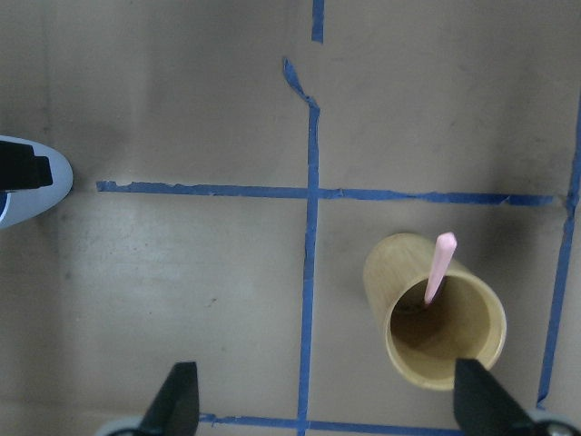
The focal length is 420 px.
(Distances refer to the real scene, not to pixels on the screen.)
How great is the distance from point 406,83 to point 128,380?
1.316 ft

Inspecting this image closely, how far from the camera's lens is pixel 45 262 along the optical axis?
0.42 m

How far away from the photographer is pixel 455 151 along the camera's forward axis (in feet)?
1.25

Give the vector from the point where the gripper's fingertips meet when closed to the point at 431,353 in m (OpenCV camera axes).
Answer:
(0.097, 0.050, 0.174)

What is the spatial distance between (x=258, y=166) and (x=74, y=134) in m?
0.18

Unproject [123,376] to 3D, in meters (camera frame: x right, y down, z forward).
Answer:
(-0.179, 0.167, 0.434)

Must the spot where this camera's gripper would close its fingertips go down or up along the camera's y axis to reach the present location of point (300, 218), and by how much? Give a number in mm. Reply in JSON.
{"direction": "up", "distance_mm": 57}

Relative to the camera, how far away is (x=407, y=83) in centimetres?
37.5

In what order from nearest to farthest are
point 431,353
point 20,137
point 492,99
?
point 431,353, point 492,99, point 20,137

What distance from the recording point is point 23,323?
1.413ft

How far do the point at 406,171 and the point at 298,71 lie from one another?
5.27 inches

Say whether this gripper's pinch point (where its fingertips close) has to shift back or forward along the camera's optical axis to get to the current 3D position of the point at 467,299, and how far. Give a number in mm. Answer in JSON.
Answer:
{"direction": "forward", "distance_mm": 155}

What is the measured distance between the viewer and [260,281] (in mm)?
410

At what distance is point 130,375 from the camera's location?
0.43 metres

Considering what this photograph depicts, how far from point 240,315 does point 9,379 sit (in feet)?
0.85

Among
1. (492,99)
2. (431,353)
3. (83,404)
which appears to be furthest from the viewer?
(83,404)

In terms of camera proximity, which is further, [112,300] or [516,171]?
[112,300]

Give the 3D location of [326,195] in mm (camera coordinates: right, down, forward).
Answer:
(29, -18, 394)

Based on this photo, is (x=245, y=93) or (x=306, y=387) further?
(x=306, y=387)

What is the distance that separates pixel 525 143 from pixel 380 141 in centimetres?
12.9

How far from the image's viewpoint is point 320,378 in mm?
422

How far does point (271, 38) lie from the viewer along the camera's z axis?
375 mm

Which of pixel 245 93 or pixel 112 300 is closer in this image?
pixel 245 93

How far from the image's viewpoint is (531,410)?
416 millimetres

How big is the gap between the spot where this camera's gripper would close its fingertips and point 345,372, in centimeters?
28.1

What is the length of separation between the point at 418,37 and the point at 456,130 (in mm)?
88

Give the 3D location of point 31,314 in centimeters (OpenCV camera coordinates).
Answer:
(-27.1, 10.2, 42.9)
